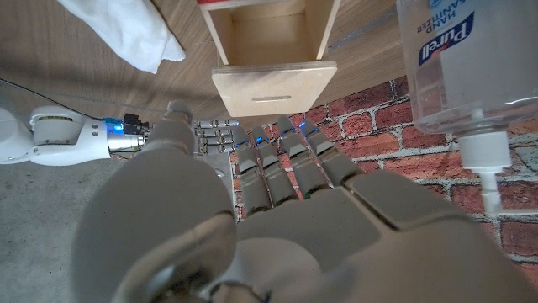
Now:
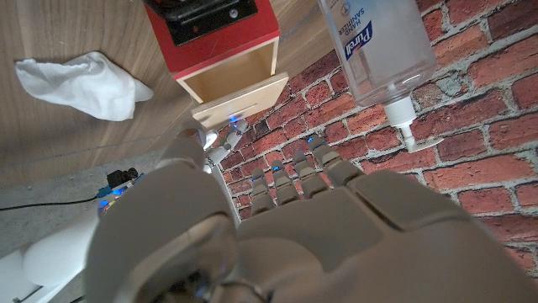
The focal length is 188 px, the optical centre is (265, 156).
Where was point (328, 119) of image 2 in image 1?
[362, 154]
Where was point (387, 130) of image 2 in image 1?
[433, 188]
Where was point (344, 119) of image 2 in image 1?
[380, 161]
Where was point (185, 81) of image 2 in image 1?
[211, 14]
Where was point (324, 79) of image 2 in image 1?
[369, 111]
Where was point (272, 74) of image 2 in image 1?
[318, 58]
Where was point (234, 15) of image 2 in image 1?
out of view
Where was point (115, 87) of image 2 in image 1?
[144, 25]
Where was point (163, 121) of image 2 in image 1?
[190, 99]
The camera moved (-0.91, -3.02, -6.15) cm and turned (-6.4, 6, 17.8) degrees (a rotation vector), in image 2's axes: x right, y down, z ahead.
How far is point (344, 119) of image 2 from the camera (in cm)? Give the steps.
In image 1: (380, 161)
Lens distortion: small
With the camera's turn undone = (380, 161) rotated by (6.4, -6, -17.8) degrees = (349, 110)
Disparity in y = 110 - 119 = -9 px, too small to triangulate
Estimated depth ~ 61.5 cm
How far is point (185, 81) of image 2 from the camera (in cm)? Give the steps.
In image 1: (211, 14)
Lens distortion: small, but non-square pixels can throw off triangulation
Estimated depth ~ 20.6 cm
